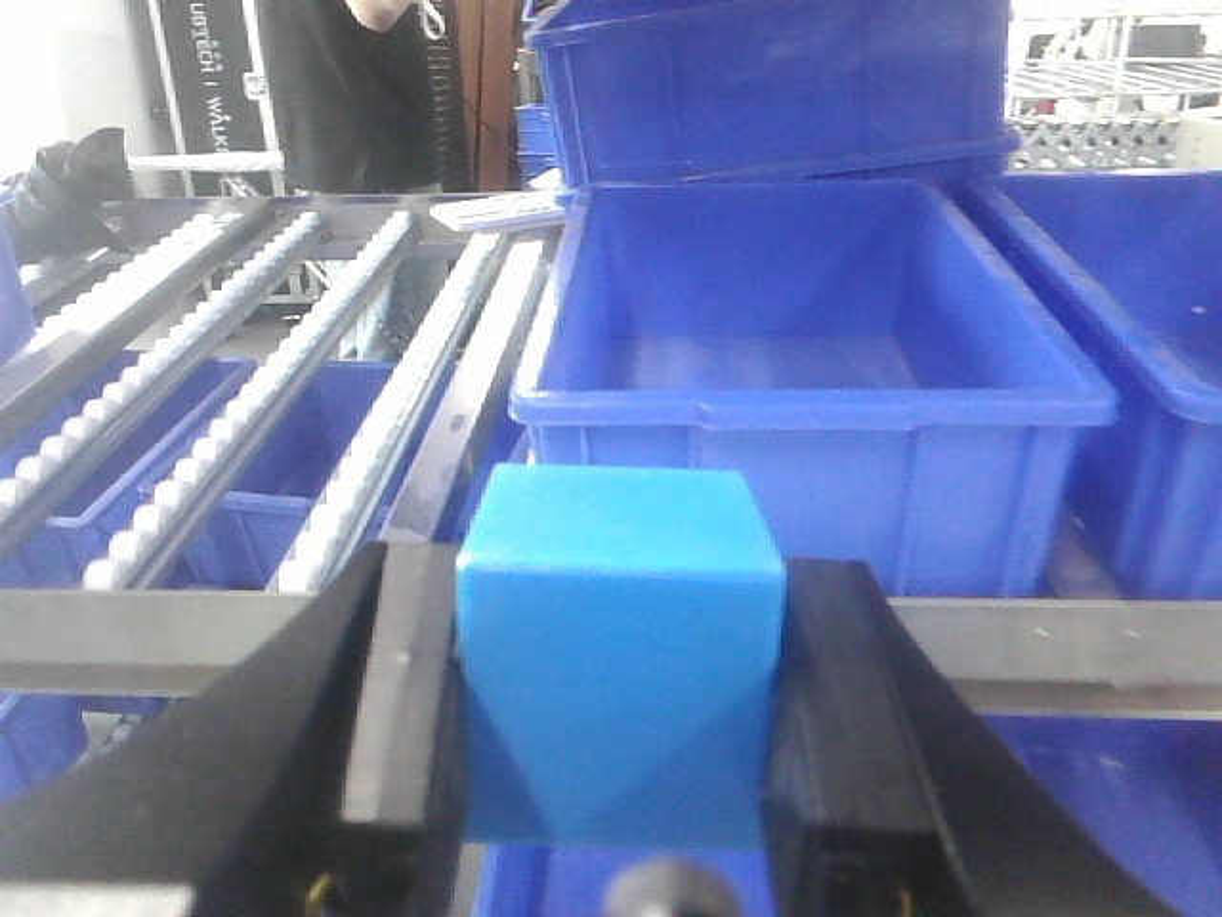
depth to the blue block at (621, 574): 9.2 centimeters
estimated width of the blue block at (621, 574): 3.3 centimeters
